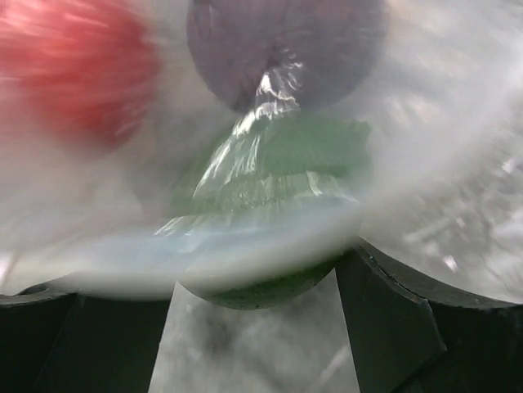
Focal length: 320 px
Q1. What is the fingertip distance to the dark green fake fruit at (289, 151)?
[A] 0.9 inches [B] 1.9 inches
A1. [B] 1.9 inches

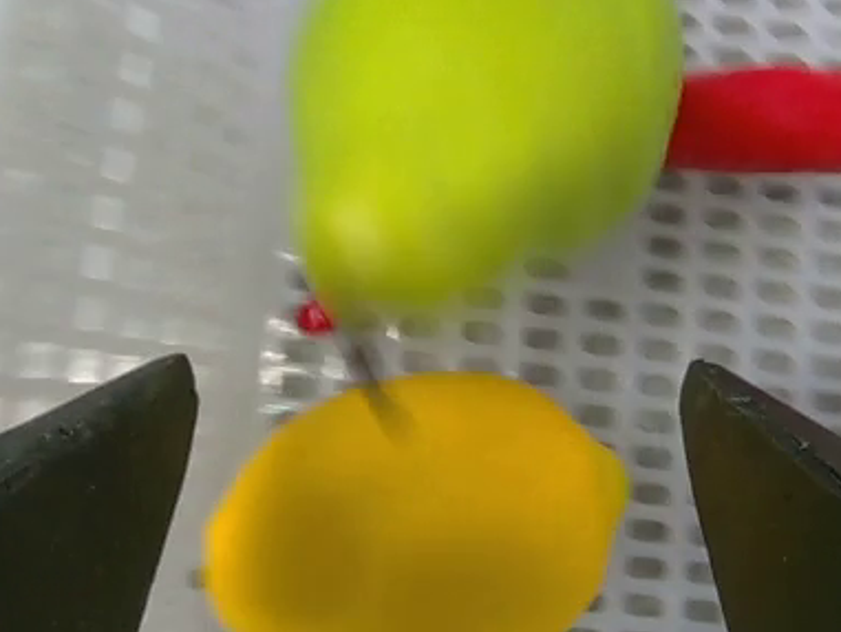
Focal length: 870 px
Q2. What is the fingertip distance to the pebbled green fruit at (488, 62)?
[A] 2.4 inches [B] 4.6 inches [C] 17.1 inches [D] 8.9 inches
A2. [A] 2.4 inches

